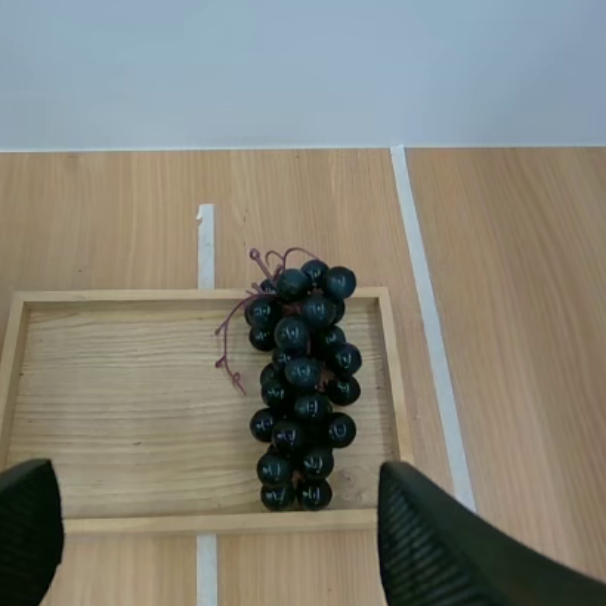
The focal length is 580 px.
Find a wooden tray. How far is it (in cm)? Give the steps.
Location: (113, 390)
Endpoints: (194, 290), (196, 530)
Size in pixels = sqrt((196 - 194)**2 + (530 - 290)**2) = 240 px
Real size ~ 15.8 cm
Distance from the camera = focal length * real size / size in pixels = 580 * 15.8 / 240 = 38.2 cm
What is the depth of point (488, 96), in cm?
45.3
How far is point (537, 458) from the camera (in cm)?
38.1
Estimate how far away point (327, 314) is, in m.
0.341
